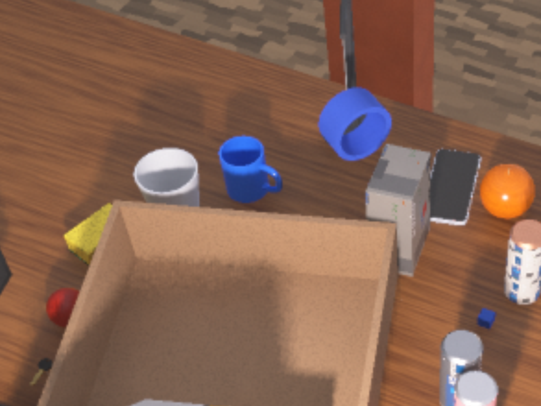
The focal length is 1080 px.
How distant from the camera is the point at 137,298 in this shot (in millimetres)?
1597

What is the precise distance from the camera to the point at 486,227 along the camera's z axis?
63.79 inches

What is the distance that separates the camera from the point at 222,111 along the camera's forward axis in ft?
6.063

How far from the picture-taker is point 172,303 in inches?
62.35

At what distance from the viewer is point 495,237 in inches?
63.24

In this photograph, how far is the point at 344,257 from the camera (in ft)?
5.081

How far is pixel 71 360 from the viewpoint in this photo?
141.9 cm
